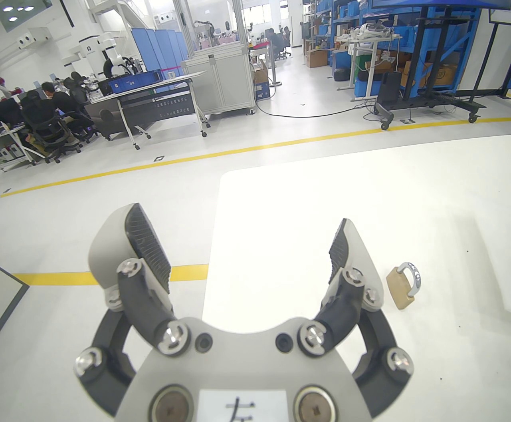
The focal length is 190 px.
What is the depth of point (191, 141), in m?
2.590
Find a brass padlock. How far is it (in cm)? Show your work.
Location: (403, 295)
Edge pixels: (396, 267), (413, 300)
Size in the image = sqrt((413 - 396)**2 + (300 - 267)**2) = 37 px
Physical size ~ 4.2 cm
Distance from the camera = focal length * physical size / size in the image = 190 * 4.2 / 37 = 21.6 cm
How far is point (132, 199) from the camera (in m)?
1.841
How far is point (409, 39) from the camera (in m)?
2.094
